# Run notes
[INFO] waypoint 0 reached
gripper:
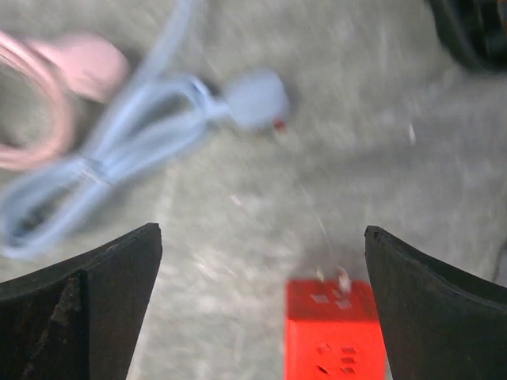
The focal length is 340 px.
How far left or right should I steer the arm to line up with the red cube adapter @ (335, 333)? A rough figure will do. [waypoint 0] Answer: 0.04 m right
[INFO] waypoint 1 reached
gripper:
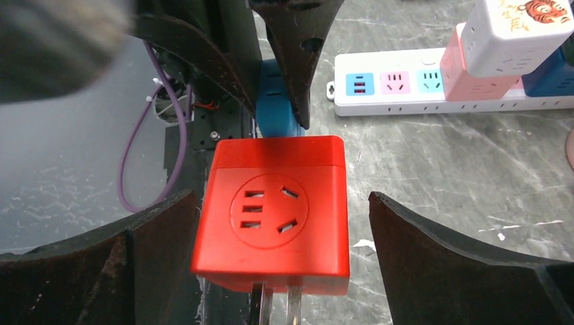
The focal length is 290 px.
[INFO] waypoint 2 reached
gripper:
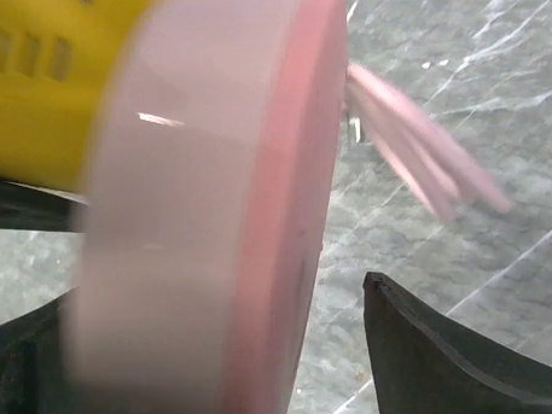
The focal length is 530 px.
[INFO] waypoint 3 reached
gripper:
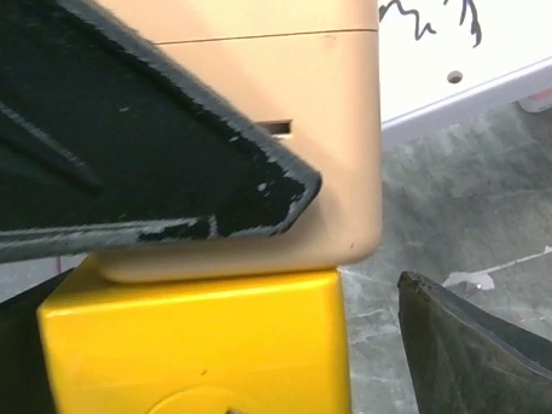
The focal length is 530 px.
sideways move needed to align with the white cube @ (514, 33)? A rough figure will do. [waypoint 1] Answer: 0.18 m right
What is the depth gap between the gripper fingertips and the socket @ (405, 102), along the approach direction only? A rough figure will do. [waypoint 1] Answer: 0.20 m
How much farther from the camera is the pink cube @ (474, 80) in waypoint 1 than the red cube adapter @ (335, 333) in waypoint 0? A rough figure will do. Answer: 0.10 m
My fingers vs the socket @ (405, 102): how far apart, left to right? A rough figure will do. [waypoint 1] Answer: 0.14 m right
